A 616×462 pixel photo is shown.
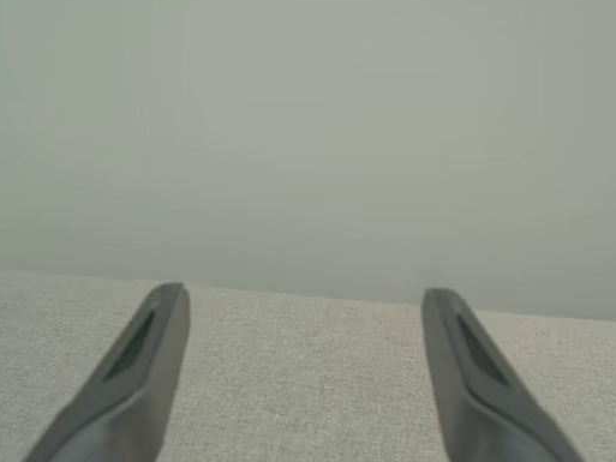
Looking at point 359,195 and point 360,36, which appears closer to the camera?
point 360,36

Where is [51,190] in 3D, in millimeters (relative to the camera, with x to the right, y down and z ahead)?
(-322, -51, 728)

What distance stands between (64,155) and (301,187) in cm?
29.6

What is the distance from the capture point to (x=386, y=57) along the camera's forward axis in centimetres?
55.8

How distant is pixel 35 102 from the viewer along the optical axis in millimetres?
677

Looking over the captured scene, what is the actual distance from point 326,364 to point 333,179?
11.56 inches

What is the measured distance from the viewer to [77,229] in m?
0.74

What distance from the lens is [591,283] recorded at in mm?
602

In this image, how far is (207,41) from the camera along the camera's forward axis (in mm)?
595

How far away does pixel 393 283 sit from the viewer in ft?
2.16

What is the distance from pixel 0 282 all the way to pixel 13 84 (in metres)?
0.30

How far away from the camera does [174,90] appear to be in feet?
2.06

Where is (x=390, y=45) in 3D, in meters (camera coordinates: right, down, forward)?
(0.076, -0.172, 0.554)

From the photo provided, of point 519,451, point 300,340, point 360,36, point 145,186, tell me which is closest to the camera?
point 519,451

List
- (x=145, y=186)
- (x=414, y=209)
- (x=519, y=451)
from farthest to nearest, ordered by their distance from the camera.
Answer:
(x=145, y=186) > (x=414, y=209) > (x=519, y=451)

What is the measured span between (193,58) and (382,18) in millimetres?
195

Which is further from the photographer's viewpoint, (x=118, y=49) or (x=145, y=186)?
(x=145, y=186)

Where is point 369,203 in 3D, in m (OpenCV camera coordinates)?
(0.064, -0.029, 0.625)

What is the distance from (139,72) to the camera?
62.8 cm

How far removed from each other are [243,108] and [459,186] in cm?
23.4

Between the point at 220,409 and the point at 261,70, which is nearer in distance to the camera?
the point at 220,409

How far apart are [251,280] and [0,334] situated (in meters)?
0.34

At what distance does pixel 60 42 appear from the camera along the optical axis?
25.03 inches
